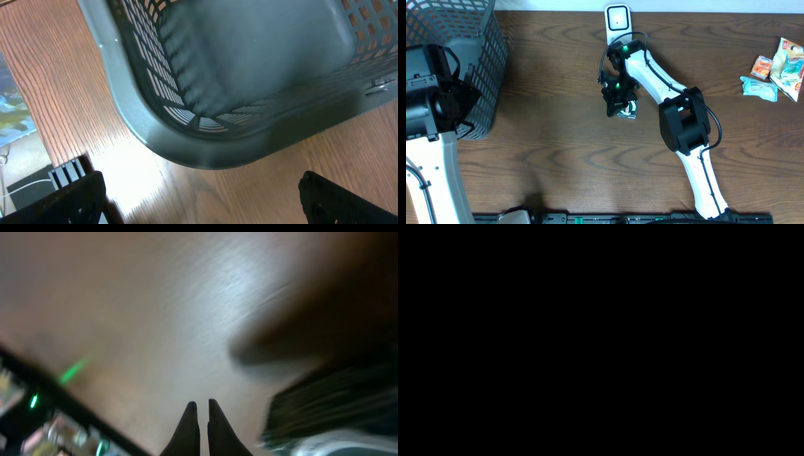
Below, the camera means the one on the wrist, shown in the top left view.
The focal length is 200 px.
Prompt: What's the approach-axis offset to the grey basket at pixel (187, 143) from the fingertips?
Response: About 0.043 m

